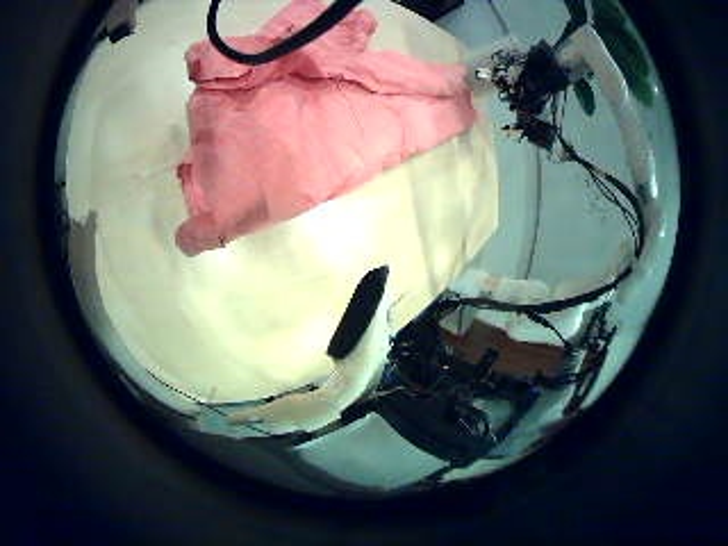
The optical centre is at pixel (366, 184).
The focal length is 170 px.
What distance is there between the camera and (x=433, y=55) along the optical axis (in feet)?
1.193

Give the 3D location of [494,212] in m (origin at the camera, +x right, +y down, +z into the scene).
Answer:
(0.526, 0.117, 0.598)

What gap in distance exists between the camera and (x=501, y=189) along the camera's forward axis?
0.951 meters

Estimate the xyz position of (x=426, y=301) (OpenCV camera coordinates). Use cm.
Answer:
(14.6, 28.6, 35.5)

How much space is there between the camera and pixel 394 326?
0.986 feet

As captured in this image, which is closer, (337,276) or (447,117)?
(337,276)

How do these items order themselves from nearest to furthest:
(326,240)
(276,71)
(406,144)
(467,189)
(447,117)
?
(276,71) < (326,240) < (406,144) < (447,117) < (467,189)

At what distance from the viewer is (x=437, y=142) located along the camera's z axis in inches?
13.56

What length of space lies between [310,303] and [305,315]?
21 mm

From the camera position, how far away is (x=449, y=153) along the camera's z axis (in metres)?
0.383

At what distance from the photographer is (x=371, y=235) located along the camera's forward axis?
0.867 ft

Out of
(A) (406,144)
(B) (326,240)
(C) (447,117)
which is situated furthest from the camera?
(C) (447,117)

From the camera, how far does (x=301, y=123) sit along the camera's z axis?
0.544 feet

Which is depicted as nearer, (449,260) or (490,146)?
(449,260)

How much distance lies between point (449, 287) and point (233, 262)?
0.571 meters

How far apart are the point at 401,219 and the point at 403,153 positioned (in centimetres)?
11.5

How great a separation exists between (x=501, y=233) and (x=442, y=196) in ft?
3.480

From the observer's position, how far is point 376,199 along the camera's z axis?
10.54 inches

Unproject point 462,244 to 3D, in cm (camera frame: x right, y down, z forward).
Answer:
(27.7, 17.3, 43.9)

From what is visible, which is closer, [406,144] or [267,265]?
[267,265]

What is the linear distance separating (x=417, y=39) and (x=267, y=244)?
51.4 centimetres

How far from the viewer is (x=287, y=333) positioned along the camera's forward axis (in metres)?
0.185

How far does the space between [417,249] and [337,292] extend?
0.176 metres
